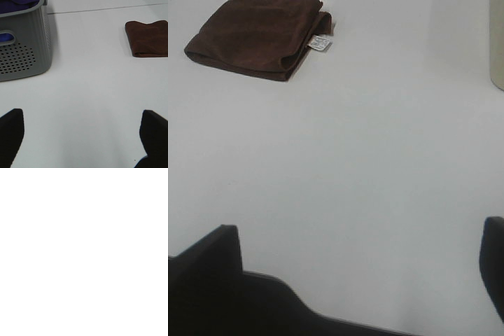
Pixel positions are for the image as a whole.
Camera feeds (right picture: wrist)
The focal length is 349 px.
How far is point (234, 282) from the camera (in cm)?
11.3
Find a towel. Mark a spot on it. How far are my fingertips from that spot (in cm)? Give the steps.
Where the fingertips would meet: at (356, 246), depth: about 12.0 cm
Towel: at (259, 36), depth: about 49.2 cm
Ahead = object depth - fingertip depth = 49.2 - 12.0 = 37.2 cm
Right of the fingertips: about -13.6 cm
Down from the fingertips: about -19.9 cm
Straight-line distance = sqrt(ahead^2 + right^2 + down^2) = sqrt(37.2^2 + (-13.6)^2 + (-19.9)^2) = 44.3 cm
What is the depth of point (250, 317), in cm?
30.9
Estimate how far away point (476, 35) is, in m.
0.490
